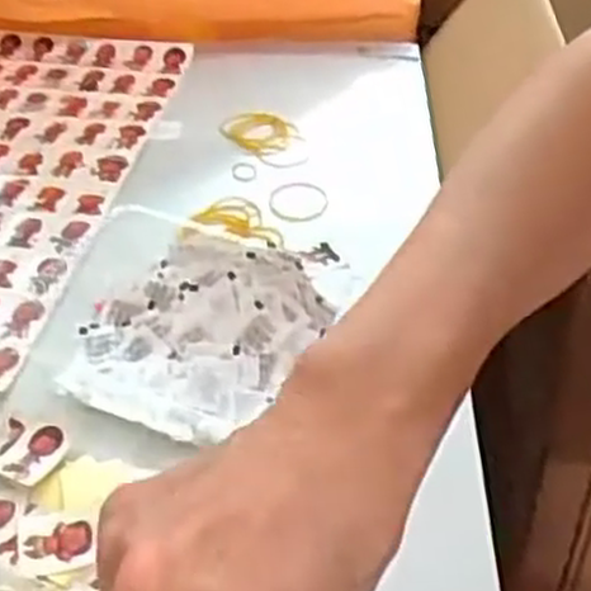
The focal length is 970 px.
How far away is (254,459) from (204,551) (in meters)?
0.034

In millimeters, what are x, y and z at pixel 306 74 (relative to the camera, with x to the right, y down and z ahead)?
(10, -196, 851)

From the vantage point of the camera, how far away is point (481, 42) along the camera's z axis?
864 millimetres

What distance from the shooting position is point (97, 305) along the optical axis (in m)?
0.573

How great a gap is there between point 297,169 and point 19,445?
0.310 metres

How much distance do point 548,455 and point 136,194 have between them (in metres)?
0.348

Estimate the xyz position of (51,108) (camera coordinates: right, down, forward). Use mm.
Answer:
(-192, -148, 763)

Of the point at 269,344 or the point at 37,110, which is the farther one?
the point at 37,110

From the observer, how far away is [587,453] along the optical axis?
2.308ft

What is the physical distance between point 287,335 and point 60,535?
0.158m

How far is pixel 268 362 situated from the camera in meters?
0.532

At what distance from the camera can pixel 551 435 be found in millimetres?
693

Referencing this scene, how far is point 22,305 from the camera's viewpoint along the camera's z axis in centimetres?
58.8

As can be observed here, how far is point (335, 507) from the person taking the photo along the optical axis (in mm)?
270

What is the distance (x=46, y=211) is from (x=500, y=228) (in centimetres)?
40.8

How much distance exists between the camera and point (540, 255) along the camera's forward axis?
1.147 ft

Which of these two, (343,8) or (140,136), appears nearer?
(140,136)

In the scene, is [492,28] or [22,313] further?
[492,28]

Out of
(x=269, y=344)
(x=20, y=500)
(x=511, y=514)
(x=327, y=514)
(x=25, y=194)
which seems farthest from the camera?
(x=511, y=514)

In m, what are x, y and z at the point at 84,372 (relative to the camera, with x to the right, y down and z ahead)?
(-0.116, 0.042, 0.540)

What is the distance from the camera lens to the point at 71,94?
78.1cm

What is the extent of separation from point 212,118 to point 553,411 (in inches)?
13.72

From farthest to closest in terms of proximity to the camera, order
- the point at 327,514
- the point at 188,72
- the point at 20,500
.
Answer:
the point at 188,72
the point at 20,500
the point at 327,514
